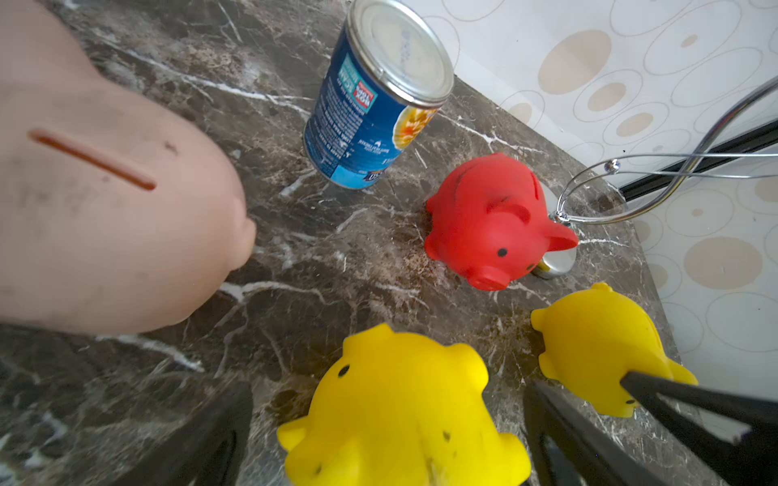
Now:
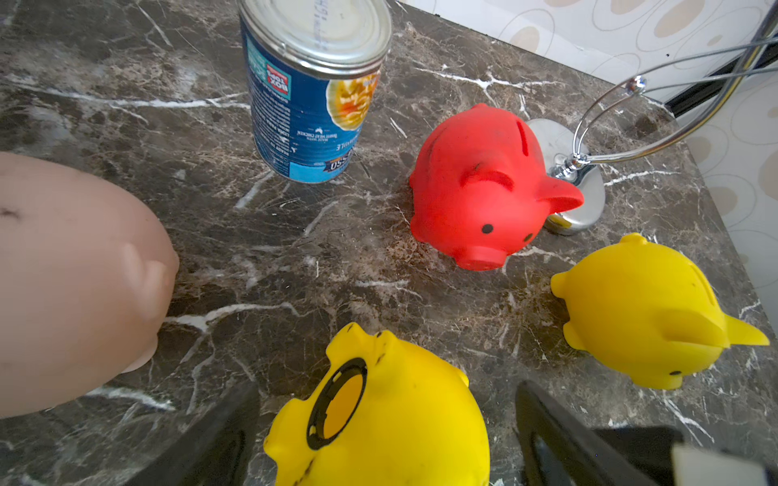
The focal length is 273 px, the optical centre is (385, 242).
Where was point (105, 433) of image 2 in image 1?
[135, 383]
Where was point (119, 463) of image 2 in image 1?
[144, 416]
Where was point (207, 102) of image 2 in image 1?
[266, 97]
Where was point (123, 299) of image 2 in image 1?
[227, 244]
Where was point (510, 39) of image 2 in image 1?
[509, 109]
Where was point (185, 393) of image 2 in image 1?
[215, 357]
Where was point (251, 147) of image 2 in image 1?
[299, 145]
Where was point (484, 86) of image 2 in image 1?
[488, 141]
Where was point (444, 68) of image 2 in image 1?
[459, 119]
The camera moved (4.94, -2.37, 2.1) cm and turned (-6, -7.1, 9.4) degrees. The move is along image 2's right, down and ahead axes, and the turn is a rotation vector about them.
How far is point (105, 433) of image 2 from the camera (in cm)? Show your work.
Match in image 1: (135, 383)
Lens distortion: small, but non-square pixels can throw off triangulation
Estimated depth ≈ 15.0 cm
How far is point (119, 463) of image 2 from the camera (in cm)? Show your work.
Match in image 1: (144, 416)
Lens distortion: small, but non-square pixels can throw off triangulation
Estimated depth ≈ 14.8 cm
